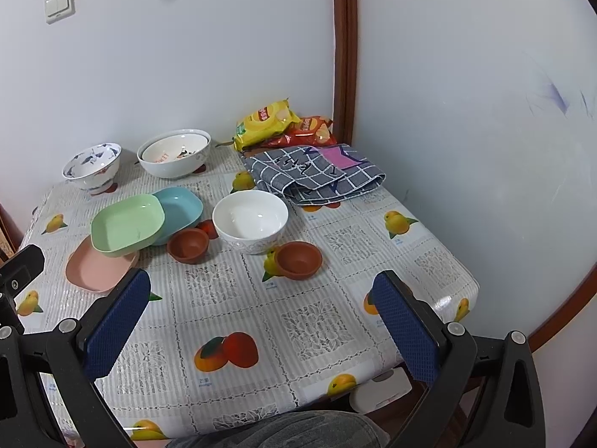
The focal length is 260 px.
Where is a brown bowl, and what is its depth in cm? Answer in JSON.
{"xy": [298, 260], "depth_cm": 39.3}
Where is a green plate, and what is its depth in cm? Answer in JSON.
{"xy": [128, 225], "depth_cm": 44.0}
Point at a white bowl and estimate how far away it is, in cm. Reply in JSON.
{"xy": [248, 220], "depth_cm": 47.4}
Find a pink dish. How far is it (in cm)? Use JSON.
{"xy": [92, 271], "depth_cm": 38.9}
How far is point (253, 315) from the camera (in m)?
0.336
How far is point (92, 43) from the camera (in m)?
0.496
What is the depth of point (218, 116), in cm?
73.5
